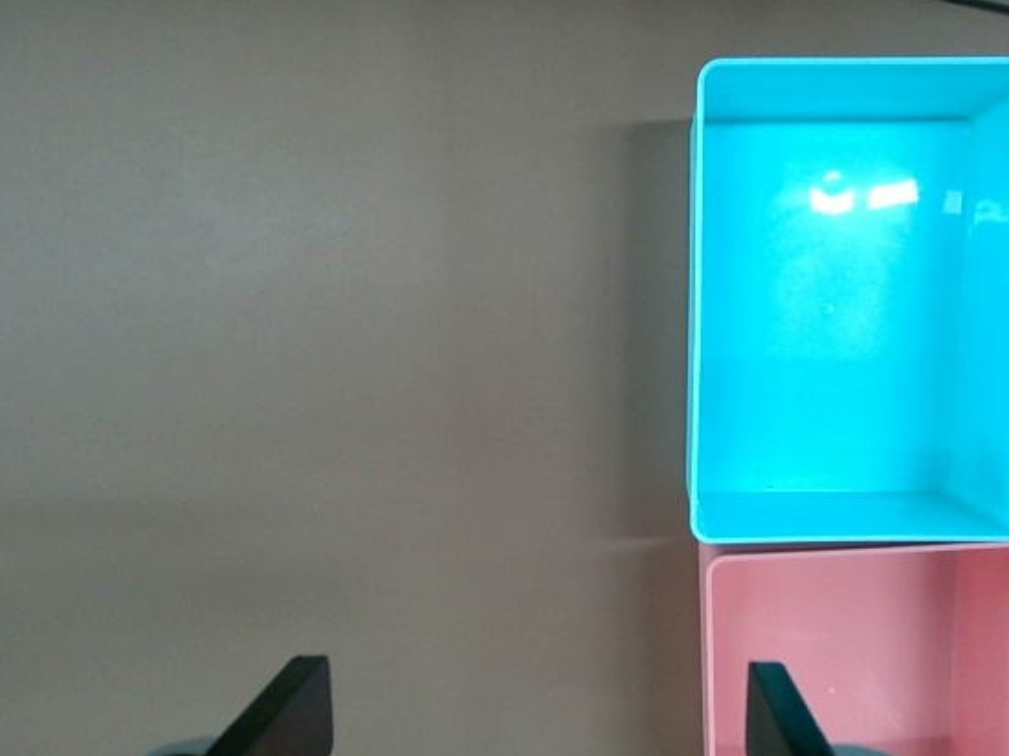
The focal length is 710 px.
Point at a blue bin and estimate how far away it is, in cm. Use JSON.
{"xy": [877, 197], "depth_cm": 55.9}
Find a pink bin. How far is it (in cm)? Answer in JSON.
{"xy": [907, 646], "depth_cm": 61.1}
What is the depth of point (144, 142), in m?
0.555
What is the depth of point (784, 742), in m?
0.119
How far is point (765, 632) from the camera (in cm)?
61.0
